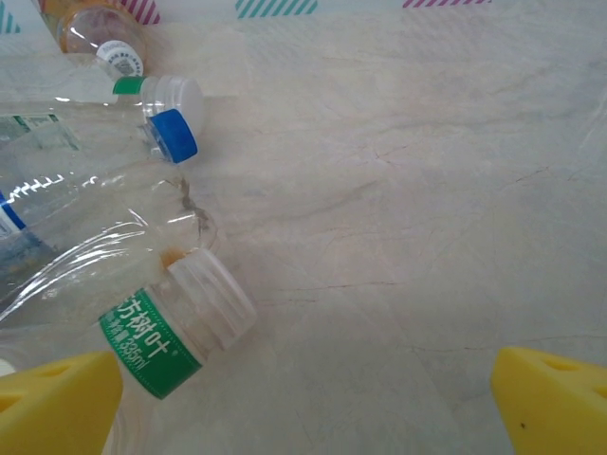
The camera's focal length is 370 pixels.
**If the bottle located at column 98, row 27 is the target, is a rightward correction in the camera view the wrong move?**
Yes

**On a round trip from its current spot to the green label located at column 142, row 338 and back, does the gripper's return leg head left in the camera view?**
No

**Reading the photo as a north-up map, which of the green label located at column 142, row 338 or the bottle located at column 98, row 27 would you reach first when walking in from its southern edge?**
The green label

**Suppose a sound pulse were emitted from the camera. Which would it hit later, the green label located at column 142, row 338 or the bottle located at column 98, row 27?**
The bottle

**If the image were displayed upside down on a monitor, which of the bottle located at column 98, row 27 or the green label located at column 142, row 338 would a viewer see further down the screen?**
The bottle

